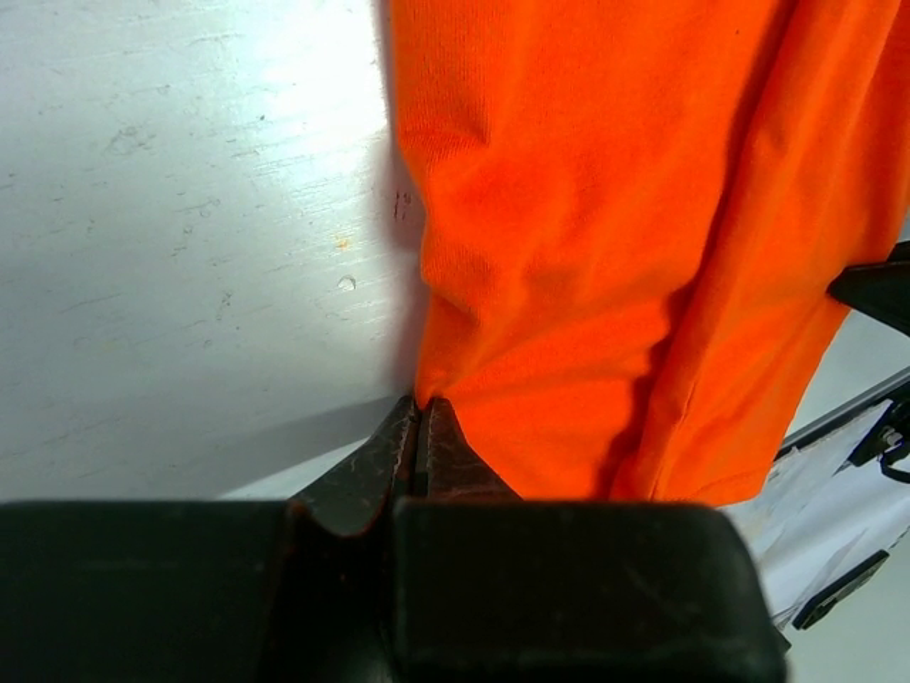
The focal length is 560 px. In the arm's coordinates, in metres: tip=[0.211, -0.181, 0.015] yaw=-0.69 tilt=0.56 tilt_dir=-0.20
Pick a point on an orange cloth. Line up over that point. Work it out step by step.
Orange cloth: pixel (651, 178)
Where the gripper would land: (424, 409)
Gap right in the image ≈ 0.061 m
Gap up in the image ≈ 0.055 m
Image right, in the arm's axes = (cos(yaw), sin(yaw)) = (cos(-0.69), sin(-0.69)) = (0.771, -0.637)
Image up, in the arm's axes = (-sin(yaw), cos(yaw)) = (0.637, 0.771)
Move = gap right × image right + gap up × image up = 0.061 × (0.771, -0.637) + 0.055 × (0.637, 0.771) = (0.082, 0.004) m
Goal = tip + move = (0.211, -0.181) + (0.082, 0.004) = (0.293, -0.177) m
Length of the move = √(0.082² + 0.004²) = 0.082 m
Already lined up (within 0.02 m)? 0.082 ≥ 0.02, so no
